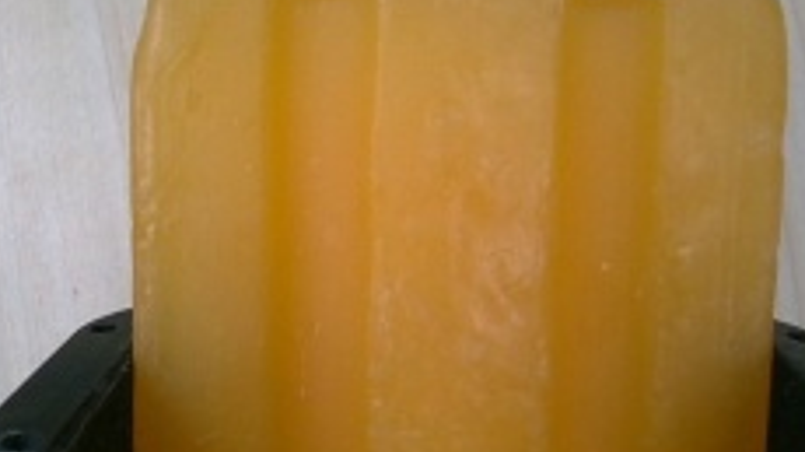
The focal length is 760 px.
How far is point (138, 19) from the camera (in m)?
0.199
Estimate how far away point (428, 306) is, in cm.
7.5
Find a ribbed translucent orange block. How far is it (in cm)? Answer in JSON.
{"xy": [460, 148], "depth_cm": 7.4}
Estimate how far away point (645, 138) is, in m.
0.075
